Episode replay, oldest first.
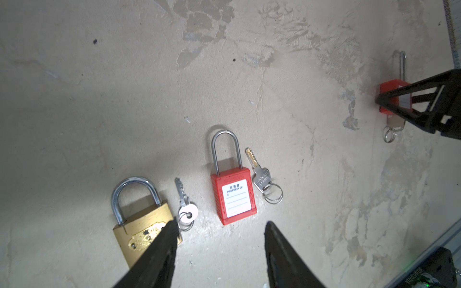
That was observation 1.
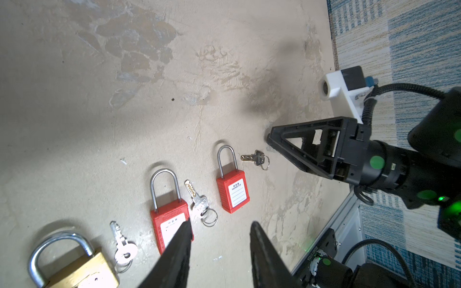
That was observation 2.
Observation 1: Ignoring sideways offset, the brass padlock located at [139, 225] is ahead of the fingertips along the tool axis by 3.4cm.
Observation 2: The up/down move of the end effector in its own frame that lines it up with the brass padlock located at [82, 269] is 7.0cm down.
